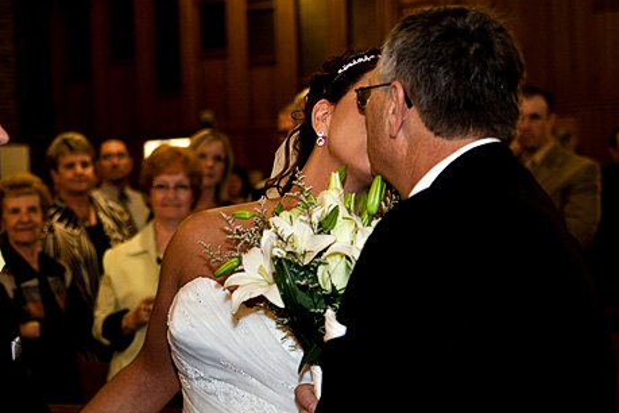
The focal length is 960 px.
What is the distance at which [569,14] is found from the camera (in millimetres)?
12631

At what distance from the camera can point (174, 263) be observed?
8.55 ft

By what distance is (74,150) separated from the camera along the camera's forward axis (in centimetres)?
572

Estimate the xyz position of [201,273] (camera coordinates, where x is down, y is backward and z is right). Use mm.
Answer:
(180, -2573, -291)

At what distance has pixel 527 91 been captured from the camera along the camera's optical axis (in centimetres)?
569

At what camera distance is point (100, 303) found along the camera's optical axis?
4.43 m

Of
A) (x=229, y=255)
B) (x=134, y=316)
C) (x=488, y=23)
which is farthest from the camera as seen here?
(x=134, y=316)

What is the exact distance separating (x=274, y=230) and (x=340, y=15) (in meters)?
11.4

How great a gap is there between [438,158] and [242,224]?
2.94 ft

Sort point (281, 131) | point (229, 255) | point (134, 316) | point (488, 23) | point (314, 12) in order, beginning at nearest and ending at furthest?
point (488, 23) < point (229, 255) < point (134, 316) < point (281, 131) < point (314, 12)

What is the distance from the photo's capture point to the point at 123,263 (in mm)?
4487

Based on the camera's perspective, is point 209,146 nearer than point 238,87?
Yes

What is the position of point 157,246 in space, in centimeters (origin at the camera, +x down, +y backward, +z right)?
(19, -459, -74)

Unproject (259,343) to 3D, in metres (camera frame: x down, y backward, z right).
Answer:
(0.35, -2.42, -0.13)

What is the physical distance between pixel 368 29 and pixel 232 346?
1108cm

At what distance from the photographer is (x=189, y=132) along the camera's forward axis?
44.6ft

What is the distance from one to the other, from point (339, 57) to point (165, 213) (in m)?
2.14

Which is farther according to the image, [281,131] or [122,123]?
[122,123]

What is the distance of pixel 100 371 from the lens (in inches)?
149

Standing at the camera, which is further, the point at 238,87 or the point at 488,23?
the point at 238,87

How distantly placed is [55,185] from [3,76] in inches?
314

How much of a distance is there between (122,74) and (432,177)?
12.8 m

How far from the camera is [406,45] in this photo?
5.37ft
